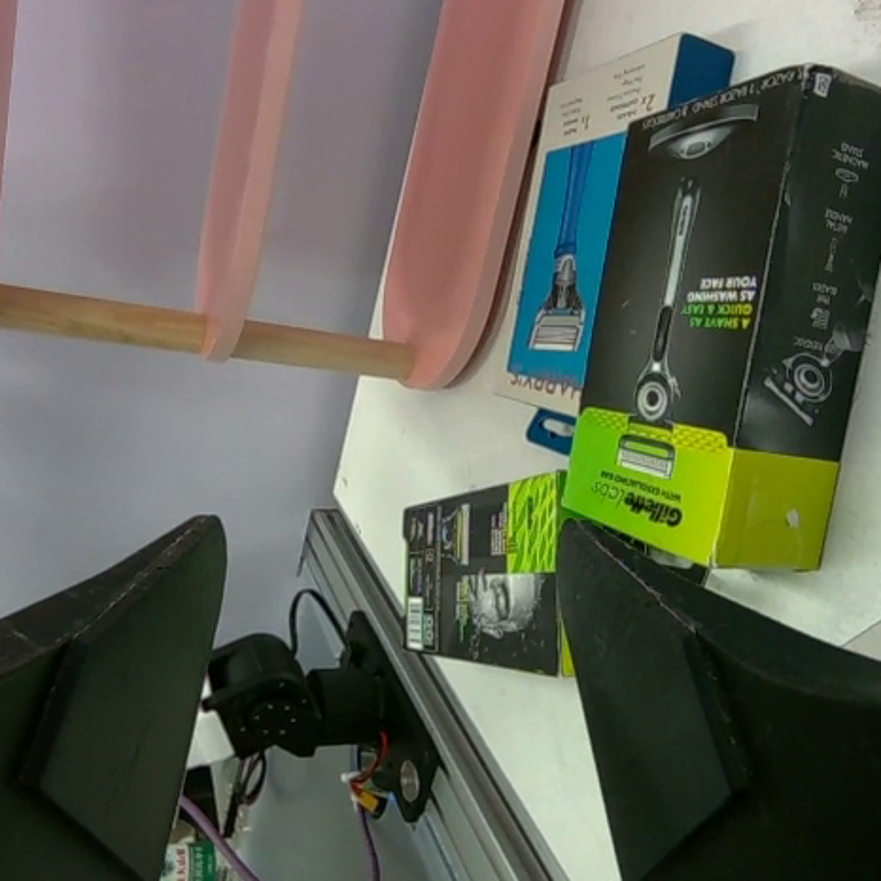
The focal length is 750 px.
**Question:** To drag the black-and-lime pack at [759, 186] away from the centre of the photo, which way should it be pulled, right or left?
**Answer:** Right.

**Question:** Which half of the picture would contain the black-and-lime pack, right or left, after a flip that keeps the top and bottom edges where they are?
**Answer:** Left.

